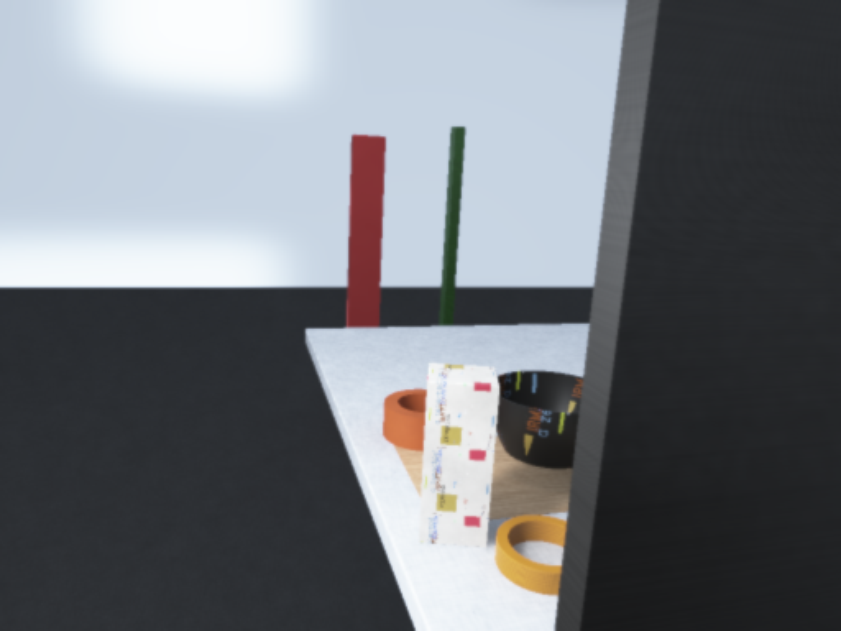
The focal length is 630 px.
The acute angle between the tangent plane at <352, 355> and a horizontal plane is 0 deg.
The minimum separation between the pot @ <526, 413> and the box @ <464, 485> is 5.0 inches.
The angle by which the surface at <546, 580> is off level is 89 deg.
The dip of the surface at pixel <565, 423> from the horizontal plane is 85 deg.
